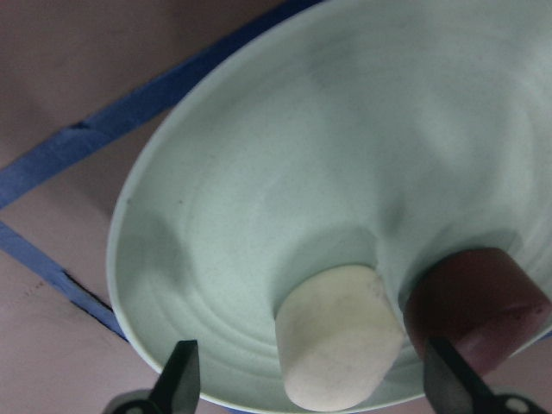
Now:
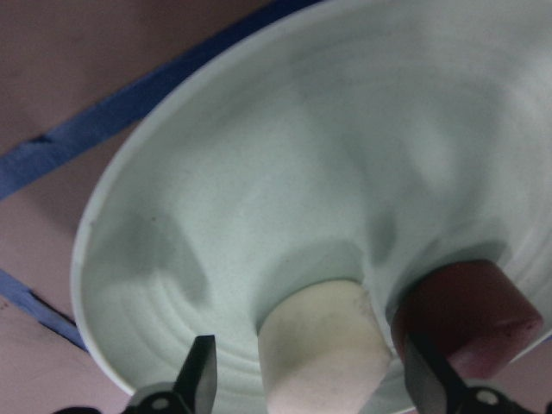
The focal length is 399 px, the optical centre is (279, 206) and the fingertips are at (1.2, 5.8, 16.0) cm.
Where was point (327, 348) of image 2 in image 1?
[342, 327]
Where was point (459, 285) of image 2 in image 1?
[470, 272]
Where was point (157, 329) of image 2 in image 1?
[180, 310]
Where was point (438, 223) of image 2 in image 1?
[449, 211]
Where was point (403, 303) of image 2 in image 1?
[415, 289]
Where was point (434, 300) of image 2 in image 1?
[445, 286]
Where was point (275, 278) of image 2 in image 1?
[293, 262]
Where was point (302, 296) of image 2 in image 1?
[318, 280]
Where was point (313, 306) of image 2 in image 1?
[328, 289]
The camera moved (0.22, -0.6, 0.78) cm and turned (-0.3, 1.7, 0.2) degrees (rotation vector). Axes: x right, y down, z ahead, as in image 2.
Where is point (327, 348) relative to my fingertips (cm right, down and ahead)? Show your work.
Match in image 1: (342, 327)
Lens distortion: small
Without the rotation = (342, 327) rotated by (0.3, -1.7, -0.2) degrees = (330, 324)
Shift in y = 324 - 348 = -24 px
Pixels from centre = 324 - 206 = 118 px
Depth = (focal length * move down - pixels from centre * move ahead) / shift = (399 * (-0.6) - 118 * 0.78) / (-24) = (-239.4 - 92.04) / (-24) = -331.44 / (-24) = 13.8 cm
Right of the camera = (x - centre x) * depth / focal length = (327 - 279) * 13.8 / 399 = 1.7 cm
Down from the camera = (y - centre y) * depth / focal length = (348 - 206) * 13.8 / 399 = 4.9 cm
From the fingertips = (right, down, depth) - fingertips = (1.7, 4.9, 13.8) - (1.2, 5.8, 16.0) = (0.5, -0.9, -2.2) cm
Between the fingers? maybe
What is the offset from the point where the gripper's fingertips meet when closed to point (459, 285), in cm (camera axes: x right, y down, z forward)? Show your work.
Match in image 1: (470, 272)
Lens distortion: small
Without the rotation = (470, 272) rotated by (0.3, -1.7, -0.2) degrees = (456, 268)
Shift in y = 268 - 285 = -17 px
Pixels from centre = 268 - 206 = 62 px
Depth = (focal length * move down - pixels from centre * move ahead) / shift = (399 * (-0.6) - 62 * 0.78) / (-17) = (-239.4 - 48.36) / (-17) = -287.76 / (-17) = 16.9 cm
Right of the camera = (x - centre x) * depth / focal length = (459 - 279) * 16.9 / 399 = 7.6 cm
Down from the camera = (y - centre y) * depth / focal length = (285 - 206) * 16.9 / 399 = 3.3 cm
From the fingertips = (right, down, depth) - fingertips = (7.6, 3.3, 16.9) - (1.2, 5.8, 16.0) = (6.4, -2.5, 0.9) cm
Between the fingers? no
